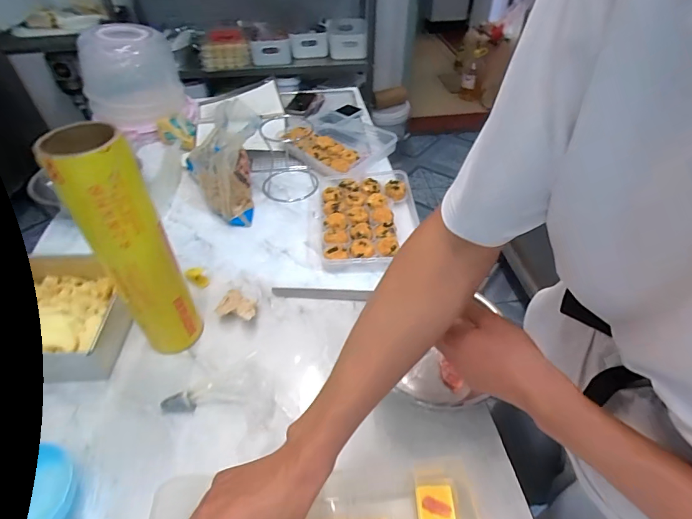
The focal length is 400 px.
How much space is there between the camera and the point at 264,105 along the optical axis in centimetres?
125.6

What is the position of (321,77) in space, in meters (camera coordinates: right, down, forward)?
(-0.123, -0.928, 2.049)

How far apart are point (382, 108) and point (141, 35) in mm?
1434

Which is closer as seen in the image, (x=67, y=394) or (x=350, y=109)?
(x=67, y=394)

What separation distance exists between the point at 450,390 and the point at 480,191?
1.322ft

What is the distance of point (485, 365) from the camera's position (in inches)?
15.65

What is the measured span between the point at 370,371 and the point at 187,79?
1940 mm

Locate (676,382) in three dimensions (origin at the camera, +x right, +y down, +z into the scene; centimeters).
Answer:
(23.3, 8.6, 28.4)

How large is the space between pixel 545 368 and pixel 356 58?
1.958 m

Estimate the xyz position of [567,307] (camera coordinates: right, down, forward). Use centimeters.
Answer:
(24.9, 5.4, 45.4)

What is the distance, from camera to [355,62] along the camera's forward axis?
198.3 centimetres

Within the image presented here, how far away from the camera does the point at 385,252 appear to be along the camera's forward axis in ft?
2.563

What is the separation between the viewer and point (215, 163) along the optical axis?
0.863 metres

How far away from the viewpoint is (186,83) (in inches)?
75.01

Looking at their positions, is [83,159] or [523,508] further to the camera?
[523,508]

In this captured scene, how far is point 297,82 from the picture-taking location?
200.8 cm

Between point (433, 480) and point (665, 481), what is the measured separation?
0.857 feet

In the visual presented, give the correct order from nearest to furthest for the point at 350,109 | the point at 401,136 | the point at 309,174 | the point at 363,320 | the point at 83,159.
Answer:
the point at 363,320 < the point at 83,159 < the point at 309,174 < the point at 350,109 < the point at 401,136

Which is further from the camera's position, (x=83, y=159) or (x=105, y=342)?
(x=105, y=342)

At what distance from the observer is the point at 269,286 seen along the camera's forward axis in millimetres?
771

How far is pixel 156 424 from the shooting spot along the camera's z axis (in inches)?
22.81

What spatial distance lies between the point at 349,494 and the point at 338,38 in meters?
1.986

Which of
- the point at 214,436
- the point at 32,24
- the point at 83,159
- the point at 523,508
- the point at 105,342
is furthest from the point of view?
the point at 32,24
